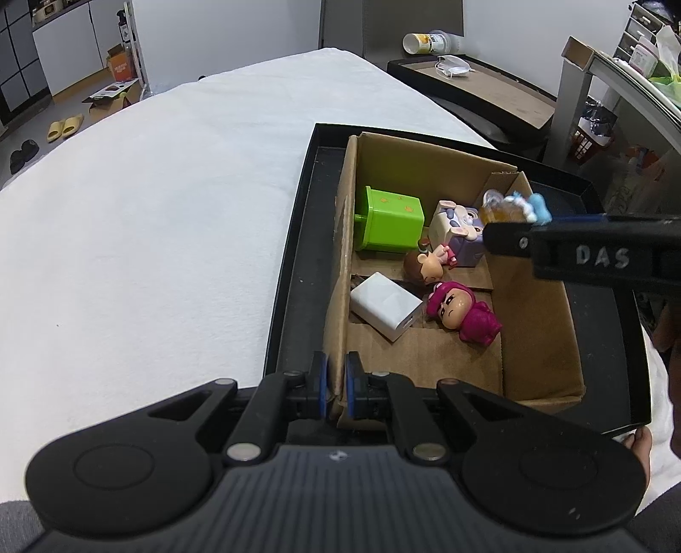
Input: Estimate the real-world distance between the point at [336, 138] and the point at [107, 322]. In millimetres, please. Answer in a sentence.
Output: I get 313 millimeters.
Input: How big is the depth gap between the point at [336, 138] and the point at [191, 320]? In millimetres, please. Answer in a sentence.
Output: Depth difference is 107 millimeters.
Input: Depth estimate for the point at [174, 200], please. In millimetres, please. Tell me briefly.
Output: 306 millimeters.
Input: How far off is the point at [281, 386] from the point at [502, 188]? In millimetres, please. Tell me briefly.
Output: Estimated: 245 millimeters.
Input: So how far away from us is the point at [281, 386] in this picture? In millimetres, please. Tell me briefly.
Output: Somewhere near 93 millimeters.
